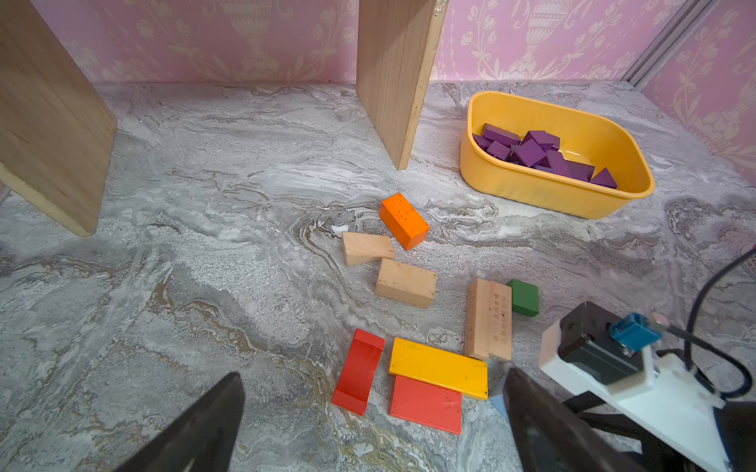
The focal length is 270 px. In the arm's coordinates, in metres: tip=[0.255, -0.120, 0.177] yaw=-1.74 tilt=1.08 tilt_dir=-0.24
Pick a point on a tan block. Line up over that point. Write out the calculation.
Tan block: at (405, 284)
Spot straight below the gripper: (353, 408)
Gap right in the picture ≈ 0.049 m
Gap up in the picture ≈ 0.101 m
Picture right, in the arm's axes = (cos(yaw), sin(yaw)) = (cos(-1.74), sin(-1.74)) = (-0.168, -0.986)
Picture up, in the arm's axes = (-sin(yaw), cos(yaw)) = (0.986, -0.168)
Move = gap right · picture right + gap up · picture up = 0.049 · (-0.168, -0.986) + 0.101 · (0.986, -0.168) = (0.091, -0.065) m
New position = tip + move = (0.255, -0.120) + (0.091, -0.065) = (0.346, -0.185) m
Distance to move = √(0.091² + (-0.065)²) = 0.112 m
Lined up before the move (within 0.02 m)? 0.112 ≥ 0.02, so no
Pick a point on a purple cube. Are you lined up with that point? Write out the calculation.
Purple cube: at (494, 133)
Spot straight below the gripper: (353, 408)
Gap right in the picture ≈ 0.215 m
Gap up in the picture ≈ 0.356 m
Picture right, in the arm's axes = (cos(yaw), sin(yaw)) = (cos(-1.74), sin(-1.74)) = (-0.168, -0.986)
Picture up, in the arm's axes = (-sin(yaw), cos(yaw)) = (0.986, -0.168)
Move = gap right · picture right + gap up · picture up = 0.215 · (-0.168, -0.986) + 0.356 · (0.986, -0.168) = (0.315, -0.272) m
New position = tip + move = (0.255, -0.120) + (0.315, -0.272) = (0.570, -0.392) m
Distance to move = √(0.315² + (-0.272)²) = 0.416 m
Lined up (within 0.02 m)? 0.416 ≥ 0.02, so no
